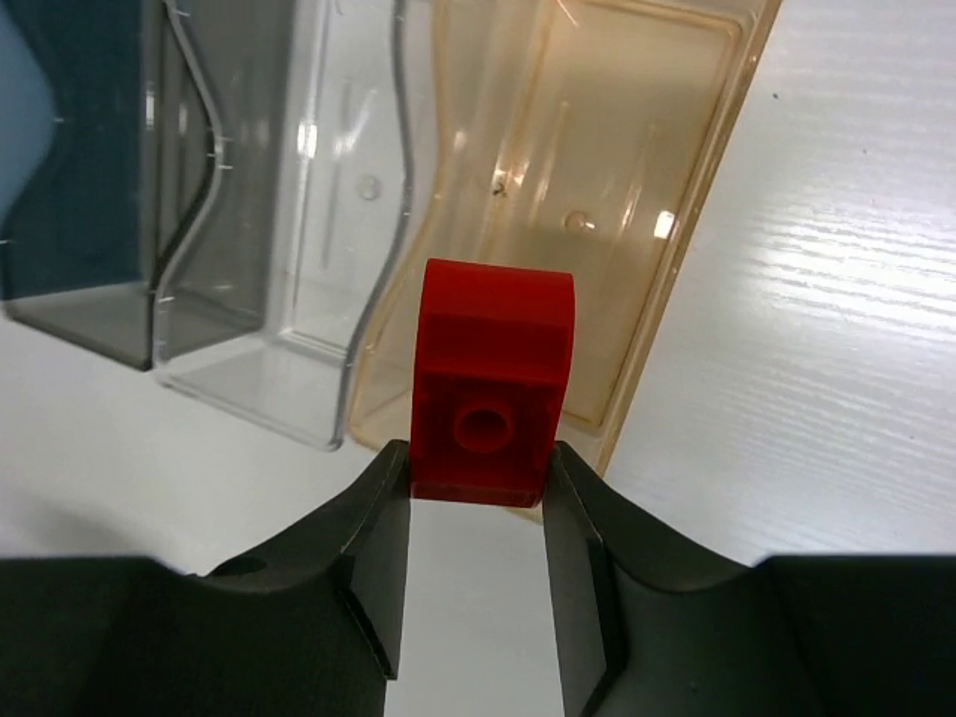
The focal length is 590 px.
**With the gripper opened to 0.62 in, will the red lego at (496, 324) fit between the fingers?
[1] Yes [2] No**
2

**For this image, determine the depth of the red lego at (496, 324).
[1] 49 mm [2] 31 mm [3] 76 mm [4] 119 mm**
4

